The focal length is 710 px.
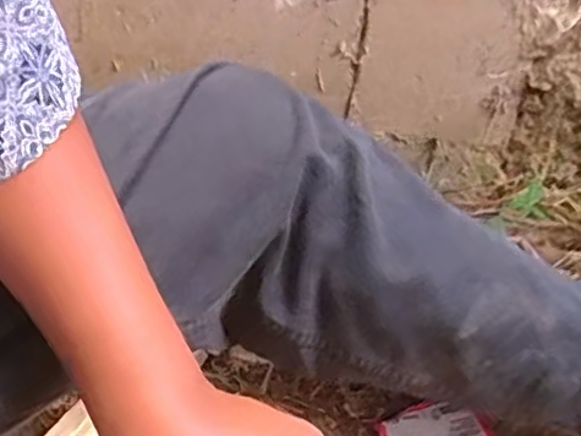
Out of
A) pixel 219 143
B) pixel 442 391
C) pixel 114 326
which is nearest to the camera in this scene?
pixel 114 326

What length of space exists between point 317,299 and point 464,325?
0.333 feet

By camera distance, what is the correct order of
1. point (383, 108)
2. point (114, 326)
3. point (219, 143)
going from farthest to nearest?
point (383, 108) → point (219, 143) → point (114, 326)

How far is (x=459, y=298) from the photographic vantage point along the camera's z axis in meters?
0.507

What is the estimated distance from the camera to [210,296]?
45.6cm

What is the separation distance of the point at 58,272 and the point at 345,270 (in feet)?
0.740

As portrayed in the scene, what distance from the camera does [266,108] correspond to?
0.487 metres

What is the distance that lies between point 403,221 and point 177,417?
24.1 centimetres

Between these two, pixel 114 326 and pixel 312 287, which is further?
pixel 312 287

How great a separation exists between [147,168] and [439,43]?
432mm

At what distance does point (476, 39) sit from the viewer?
78.0 centimetres

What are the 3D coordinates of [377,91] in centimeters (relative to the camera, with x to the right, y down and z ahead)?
(9.2, -13.8, 81.0)

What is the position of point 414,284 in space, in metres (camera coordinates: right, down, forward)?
(0.082, 0.046, 0.499)

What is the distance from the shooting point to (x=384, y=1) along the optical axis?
2.464 feet

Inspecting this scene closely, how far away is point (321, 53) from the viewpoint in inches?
30.74

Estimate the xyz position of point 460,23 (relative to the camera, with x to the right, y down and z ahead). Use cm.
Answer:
(17.1, -19.8, 77.2)

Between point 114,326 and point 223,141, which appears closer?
point 114,326

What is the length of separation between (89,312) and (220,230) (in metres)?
0.151

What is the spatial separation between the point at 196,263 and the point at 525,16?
48.6 centimetres

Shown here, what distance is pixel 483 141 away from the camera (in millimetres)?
851

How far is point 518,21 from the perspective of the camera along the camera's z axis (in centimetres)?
77.2

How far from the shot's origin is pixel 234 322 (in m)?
0.540

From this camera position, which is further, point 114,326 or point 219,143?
point 219,143
